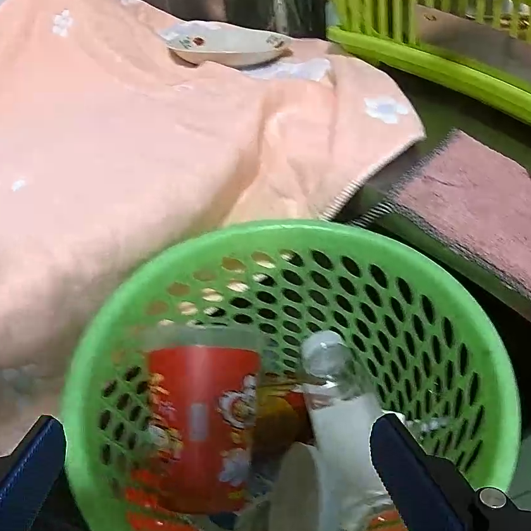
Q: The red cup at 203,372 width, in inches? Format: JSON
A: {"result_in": 2.5}
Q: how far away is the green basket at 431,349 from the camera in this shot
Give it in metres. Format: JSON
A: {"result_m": 0.254}
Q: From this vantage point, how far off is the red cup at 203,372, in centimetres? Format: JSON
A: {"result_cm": 22.7}
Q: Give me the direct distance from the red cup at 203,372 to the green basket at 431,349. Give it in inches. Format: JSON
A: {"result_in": 6.6}
